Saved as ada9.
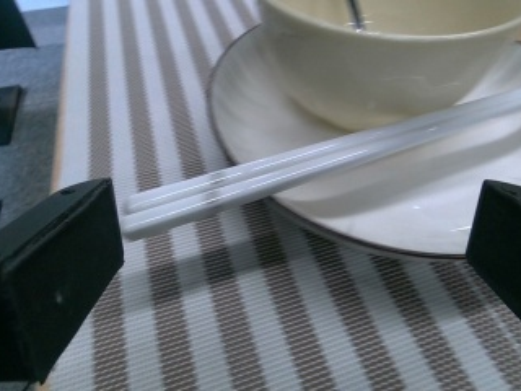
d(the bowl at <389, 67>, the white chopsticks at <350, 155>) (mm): 34
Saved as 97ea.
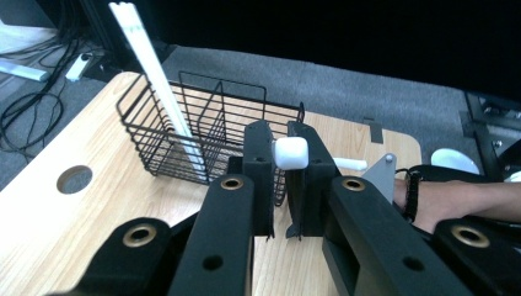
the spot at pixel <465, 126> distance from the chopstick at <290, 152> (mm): 1614
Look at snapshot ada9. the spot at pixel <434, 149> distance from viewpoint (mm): 178
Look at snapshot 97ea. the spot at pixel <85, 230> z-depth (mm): 355
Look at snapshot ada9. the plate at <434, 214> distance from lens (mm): 153
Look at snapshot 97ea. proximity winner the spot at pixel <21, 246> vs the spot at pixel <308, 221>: spot at pixel <308, 221>
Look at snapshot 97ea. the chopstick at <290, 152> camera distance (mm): 87
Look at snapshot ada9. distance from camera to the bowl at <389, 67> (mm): 125
